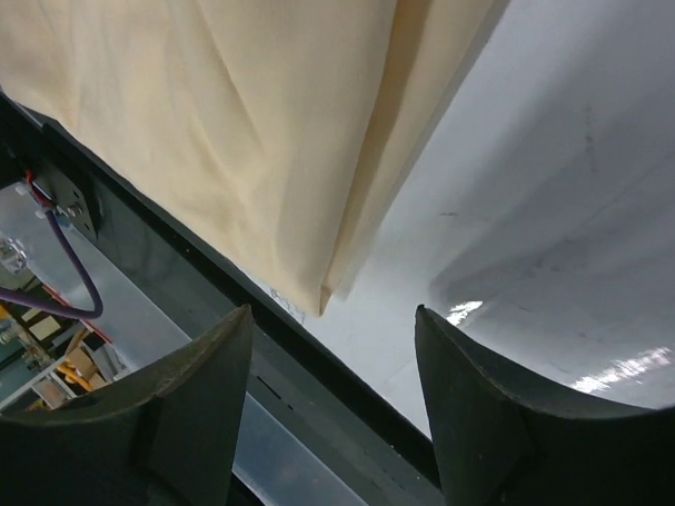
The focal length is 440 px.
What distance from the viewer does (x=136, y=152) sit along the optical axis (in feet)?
0.580

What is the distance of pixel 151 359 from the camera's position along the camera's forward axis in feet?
1.795

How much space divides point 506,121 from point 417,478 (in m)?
0.224

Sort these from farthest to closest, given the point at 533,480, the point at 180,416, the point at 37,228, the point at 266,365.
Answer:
the point at 37,228 > the point at 266,365 > the point at 180,416 > the point at 533,480

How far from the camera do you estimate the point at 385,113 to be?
0.347 ft

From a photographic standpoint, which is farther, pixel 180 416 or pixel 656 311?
pixel 656 311

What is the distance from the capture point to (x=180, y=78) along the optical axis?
131 mm

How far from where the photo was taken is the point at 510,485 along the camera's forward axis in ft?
0.226

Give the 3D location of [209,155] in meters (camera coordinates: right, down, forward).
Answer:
(-0.043, -0.033, 0.148)

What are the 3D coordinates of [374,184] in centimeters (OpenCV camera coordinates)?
(1.1, -2.0, 12.5)

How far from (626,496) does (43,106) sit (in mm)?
260

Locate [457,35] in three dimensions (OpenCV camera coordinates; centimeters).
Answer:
(2.5, -4.5, 8.9)

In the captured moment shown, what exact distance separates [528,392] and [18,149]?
14.80 inches

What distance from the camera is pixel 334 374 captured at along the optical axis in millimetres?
254

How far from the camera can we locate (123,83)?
0.155m

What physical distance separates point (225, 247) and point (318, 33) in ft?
0.373

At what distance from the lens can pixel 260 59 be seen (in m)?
0.095

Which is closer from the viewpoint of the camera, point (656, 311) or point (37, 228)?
point (656, 311)

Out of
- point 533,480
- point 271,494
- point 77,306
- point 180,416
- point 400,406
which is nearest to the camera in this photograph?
point 533,480

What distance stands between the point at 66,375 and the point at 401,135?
3.515 meters

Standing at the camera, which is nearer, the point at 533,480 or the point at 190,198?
the point at 533,480

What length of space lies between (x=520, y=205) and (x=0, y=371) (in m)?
5.526

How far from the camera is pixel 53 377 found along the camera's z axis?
2.944m
